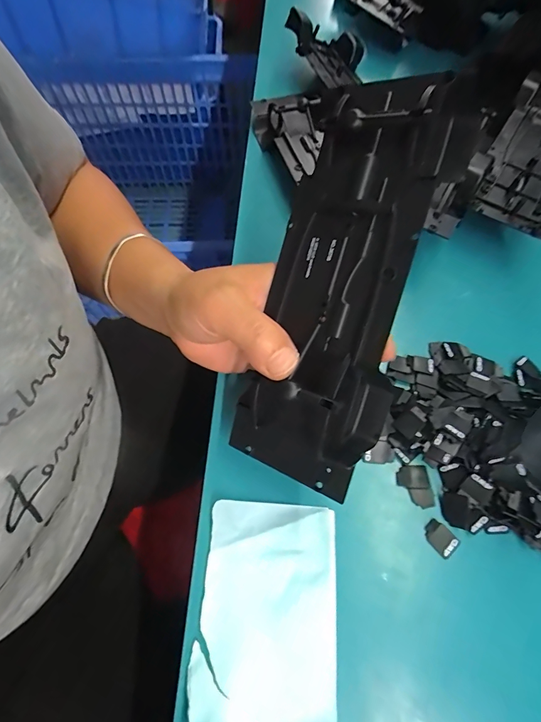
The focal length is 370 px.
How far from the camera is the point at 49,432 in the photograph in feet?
0.678

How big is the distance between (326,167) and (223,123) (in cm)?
105.5

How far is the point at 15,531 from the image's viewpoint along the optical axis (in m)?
0.202

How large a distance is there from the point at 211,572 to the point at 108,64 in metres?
1.169

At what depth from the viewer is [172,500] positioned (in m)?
0.465

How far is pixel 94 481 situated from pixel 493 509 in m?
0.296

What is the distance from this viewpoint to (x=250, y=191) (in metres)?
0.323

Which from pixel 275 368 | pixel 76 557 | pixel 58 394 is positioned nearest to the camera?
pixel 275 368

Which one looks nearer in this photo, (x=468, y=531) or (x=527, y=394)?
(x=468, y=531)

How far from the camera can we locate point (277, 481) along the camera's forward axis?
22.5 cm

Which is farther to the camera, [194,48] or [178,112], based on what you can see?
[178,112]

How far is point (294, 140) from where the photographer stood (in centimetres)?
31.6

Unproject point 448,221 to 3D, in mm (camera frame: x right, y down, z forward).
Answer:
(131, -103, 271)

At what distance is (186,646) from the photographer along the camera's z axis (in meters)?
0.187

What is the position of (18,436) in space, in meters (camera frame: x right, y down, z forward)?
(-0.131, 0.039, 0.191)

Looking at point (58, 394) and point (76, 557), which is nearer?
point (58, 394)

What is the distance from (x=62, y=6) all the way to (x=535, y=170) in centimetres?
106.1

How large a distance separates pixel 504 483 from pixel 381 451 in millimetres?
68

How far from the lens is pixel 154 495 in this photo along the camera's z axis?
465 millimetres

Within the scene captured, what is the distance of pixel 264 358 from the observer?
17.2cm

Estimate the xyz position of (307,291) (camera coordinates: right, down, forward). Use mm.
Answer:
(19, -35, 186)

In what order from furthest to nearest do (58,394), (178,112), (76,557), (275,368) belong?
(178,112) → (76,557) → (58,394) → (275,368)

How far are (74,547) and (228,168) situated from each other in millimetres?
1131
